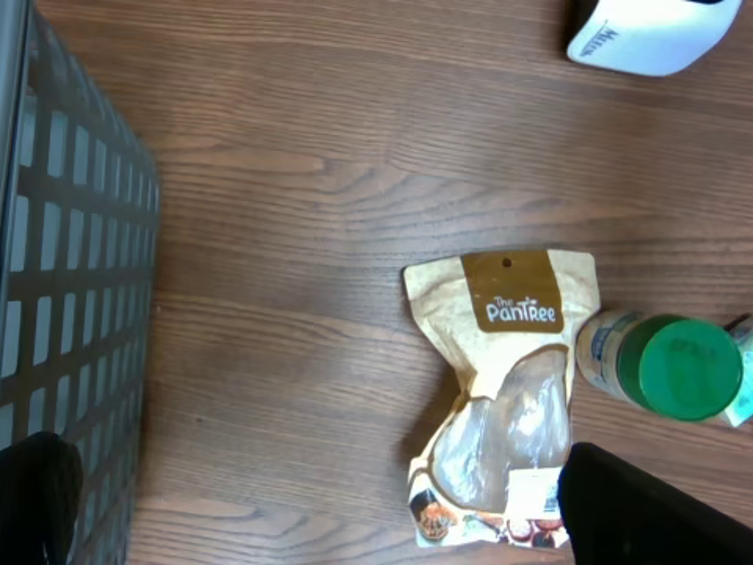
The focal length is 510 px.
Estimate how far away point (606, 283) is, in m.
0.40
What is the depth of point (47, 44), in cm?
18.1
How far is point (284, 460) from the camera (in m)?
0.41
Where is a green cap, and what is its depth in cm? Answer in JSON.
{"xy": [678, 360], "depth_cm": 32.1}
